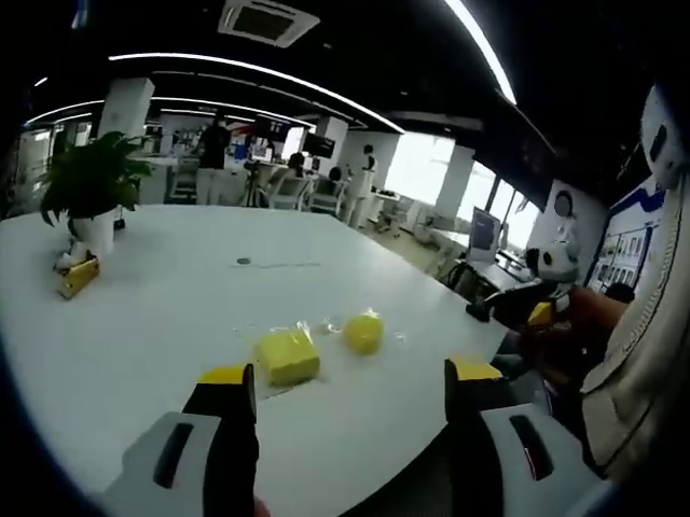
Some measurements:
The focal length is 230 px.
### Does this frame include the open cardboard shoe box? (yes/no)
No.

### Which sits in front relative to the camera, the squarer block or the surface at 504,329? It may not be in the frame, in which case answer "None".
The squarer block.

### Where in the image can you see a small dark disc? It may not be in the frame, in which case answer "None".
244,261

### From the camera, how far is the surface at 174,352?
258 millimetres.

